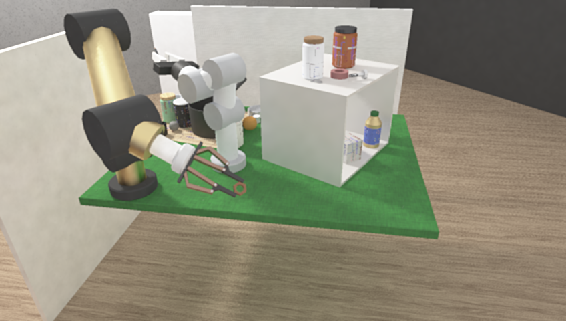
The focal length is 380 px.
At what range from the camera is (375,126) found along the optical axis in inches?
53.23

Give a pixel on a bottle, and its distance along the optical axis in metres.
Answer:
(372, 130), 1.362 metres

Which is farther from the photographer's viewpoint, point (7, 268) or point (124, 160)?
point (7, 268)

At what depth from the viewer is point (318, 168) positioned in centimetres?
120.9

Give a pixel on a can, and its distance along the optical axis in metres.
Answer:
(181, 113), 1.543 metres

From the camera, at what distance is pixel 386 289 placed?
5.337ft

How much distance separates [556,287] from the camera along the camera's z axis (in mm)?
1631

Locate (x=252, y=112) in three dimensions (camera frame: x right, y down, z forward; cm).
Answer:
(-13.1, -20.9, 165.1)

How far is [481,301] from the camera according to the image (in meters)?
1.569

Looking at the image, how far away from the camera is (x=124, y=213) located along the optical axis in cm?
195.7

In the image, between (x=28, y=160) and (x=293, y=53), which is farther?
(x=293, y=53)

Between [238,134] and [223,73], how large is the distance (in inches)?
13.48

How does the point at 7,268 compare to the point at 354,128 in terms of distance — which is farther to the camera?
the point at 7,268

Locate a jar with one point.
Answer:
(344, 47)

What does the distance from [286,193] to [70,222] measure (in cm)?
97.6

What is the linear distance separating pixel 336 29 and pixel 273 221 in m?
0.646

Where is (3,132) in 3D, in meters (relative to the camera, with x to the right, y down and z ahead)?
(-0.890, -0.090, 1.217)

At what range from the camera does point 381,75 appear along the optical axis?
3.984ft

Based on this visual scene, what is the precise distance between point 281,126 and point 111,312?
1037mm

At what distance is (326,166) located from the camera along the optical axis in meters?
1.189
